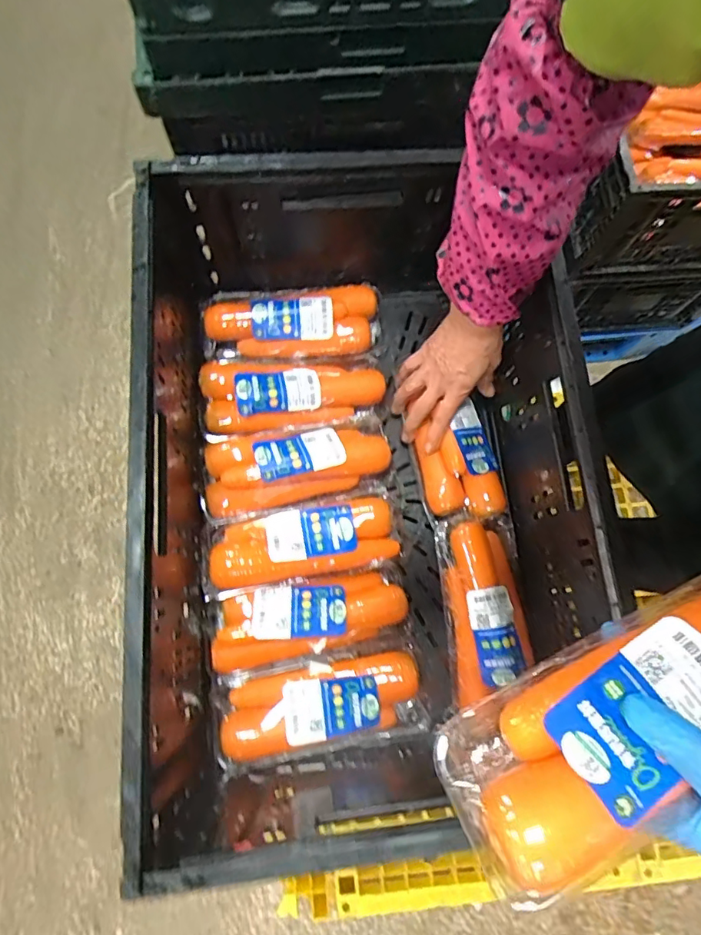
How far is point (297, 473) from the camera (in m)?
0.581
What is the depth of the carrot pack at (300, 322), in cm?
65.8
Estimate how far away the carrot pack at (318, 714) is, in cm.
55.5
